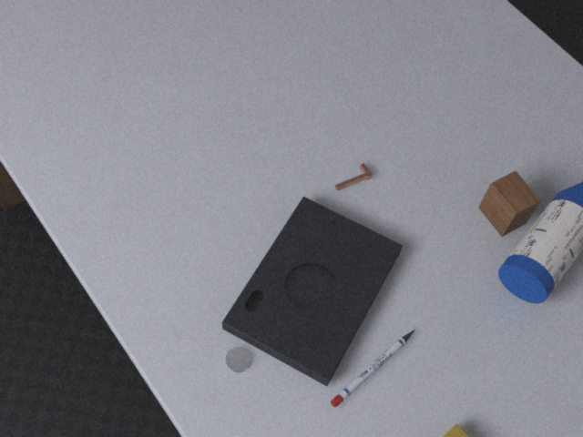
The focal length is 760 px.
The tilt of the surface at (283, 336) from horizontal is 0 degrees.
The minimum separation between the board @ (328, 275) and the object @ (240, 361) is 0.6 centimeters.
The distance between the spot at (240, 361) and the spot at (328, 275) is 12.4 centimeters.
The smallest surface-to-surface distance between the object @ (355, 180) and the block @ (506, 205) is 12.0 centimeters.
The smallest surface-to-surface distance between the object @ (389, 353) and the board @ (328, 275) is 1.3 centimeters.
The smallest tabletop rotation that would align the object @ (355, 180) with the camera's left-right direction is 26 degrees.
